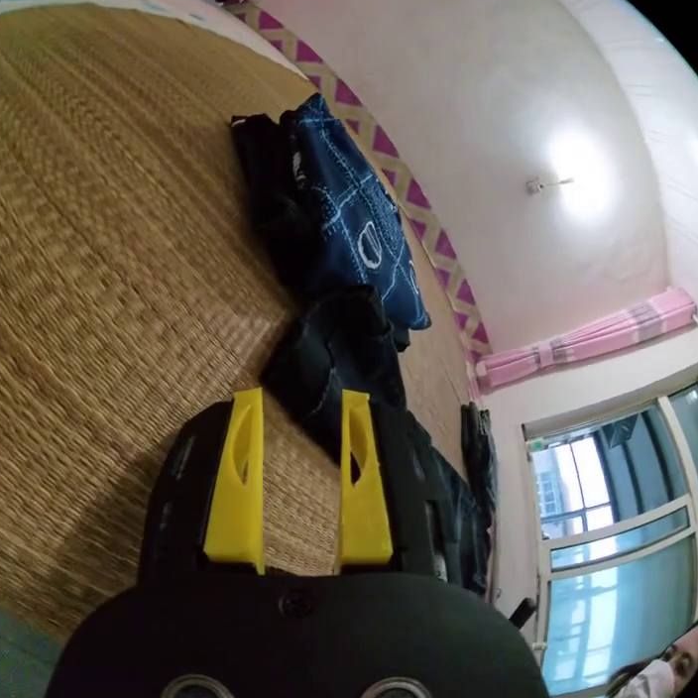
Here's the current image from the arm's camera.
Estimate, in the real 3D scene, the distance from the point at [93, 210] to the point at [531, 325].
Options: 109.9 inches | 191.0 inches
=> 109.9 inches
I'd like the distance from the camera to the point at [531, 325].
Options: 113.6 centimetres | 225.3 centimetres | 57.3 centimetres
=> 225.3 centimetres
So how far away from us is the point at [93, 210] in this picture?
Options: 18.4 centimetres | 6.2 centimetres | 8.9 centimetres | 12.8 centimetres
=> 12.8 centimetres
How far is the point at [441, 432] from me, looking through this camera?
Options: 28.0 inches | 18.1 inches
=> 28.0 inches
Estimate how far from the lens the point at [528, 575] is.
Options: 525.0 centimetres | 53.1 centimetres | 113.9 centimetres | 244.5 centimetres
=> 113.9 centimetres
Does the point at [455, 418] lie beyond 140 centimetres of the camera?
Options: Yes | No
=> No
